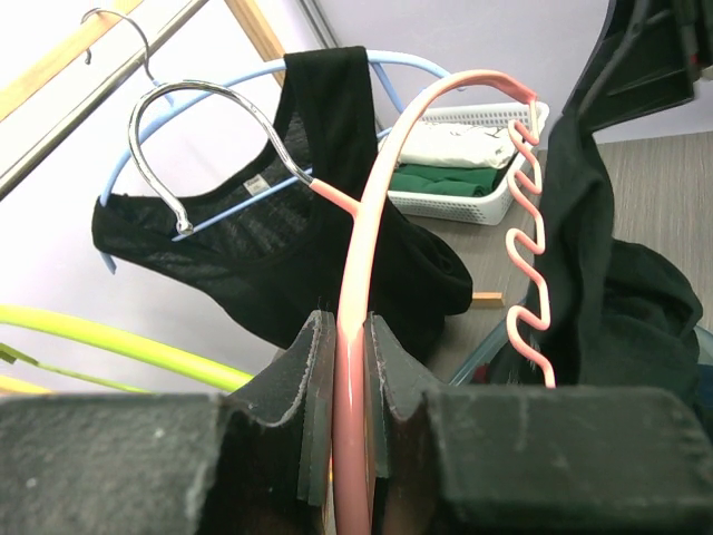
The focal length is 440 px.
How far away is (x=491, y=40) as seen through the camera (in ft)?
2.610

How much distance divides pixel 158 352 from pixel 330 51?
25.3cm

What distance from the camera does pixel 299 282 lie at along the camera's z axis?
0.506 meters

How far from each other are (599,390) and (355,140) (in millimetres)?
368

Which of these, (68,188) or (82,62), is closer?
(82,62)

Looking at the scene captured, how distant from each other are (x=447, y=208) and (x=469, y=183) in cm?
6.5

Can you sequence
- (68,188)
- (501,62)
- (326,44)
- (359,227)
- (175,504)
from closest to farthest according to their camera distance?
(175,504) < (359,227) < (68,188) < (501,62) < (326,44)

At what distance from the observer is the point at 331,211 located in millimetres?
436

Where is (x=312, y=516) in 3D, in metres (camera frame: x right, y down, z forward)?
(-0.008, 0.045, 0.079)

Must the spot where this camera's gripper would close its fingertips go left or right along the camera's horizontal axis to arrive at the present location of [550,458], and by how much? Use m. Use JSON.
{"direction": "right", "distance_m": 0.017}

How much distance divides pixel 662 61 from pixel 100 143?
2.121 ft

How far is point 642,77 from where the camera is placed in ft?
1.033

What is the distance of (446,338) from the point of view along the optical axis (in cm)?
71.3

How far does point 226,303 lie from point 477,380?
1.052 feet

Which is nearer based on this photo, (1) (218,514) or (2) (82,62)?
(1) (218,514)

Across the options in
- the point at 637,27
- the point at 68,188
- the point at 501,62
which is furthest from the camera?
the point at 501,62

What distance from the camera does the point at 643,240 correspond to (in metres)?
0.655

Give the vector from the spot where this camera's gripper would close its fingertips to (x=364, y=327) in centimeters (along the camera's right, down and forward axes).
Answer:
(0.6, -0.1, -1.8)

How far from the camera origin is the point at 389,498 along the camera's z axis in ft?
0.212

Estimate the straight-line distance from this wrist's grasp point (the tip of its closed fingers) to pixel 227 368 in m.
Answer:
0.095

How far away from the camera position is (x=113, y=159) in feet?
2.027

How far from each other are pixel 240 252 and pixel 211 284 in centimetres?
6.1

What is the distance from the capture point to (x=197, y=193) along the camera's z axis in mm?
723

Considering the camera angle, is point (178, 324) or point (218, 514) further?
point (178, 324)

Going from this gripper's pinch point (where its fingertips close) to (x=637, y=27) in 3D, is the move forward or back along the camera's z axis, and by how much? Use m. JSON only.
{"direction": "forward", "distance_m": 0.144}

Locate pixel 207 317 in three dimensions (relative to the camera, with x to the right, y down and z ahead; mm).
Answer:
(-257, 81, 750)

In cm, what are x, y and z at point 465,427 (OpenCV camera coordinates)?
(0.8, 1.2, 3.3)
